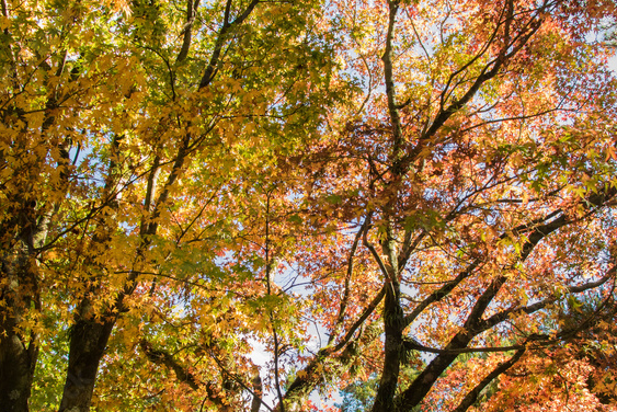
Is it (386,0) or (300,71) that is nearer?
(300,71)

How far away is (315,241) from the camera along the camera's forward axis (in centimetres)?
729

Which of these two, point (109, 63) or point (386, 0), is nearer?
point (109, 63)

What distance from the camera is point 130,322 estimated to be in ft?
17.2

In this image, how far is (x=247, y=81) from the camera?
5.57 m

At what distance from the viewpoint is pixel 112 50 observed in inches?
218

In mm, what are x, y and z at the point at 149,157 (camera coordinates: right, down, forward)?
(-1491, -446, 5389)

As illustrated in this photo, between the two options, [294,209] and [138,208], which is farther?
[294,209]

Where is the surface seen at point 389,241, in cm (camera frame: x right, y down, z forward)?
(84, 38, 590)

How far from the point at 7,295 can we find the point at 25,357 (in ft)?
2.04

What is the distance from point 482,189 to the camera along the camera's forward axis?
18.2ft

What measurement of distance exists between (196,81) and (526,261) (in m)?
4.36

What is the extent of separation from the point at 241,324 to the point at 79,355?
1.63 metres

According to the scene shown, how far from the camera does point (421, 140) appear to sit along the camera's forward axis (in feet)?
19.1

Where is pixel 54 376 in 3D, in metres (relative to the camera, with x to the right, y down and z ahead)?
(-4.03, 2.71, 8.79)

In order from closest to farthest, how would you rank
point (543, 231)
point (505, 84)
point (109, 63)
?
point (109, 63)
point (543, 231)
point (505, 84)

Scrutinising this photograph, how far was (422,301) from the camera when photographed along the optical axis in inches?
257

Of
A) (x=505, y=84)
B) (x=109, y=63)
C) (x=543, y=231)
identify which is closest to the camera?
(x=109, y=63)

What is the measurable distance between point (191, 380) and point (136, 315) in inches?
82.7

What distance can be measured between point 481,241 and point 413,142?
1369 millimetres

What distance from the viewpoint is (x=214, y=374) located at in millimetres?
6784

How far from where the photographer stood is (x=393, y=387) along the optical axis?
17.8 feet

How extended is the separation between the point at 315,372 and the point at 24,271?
134 inches
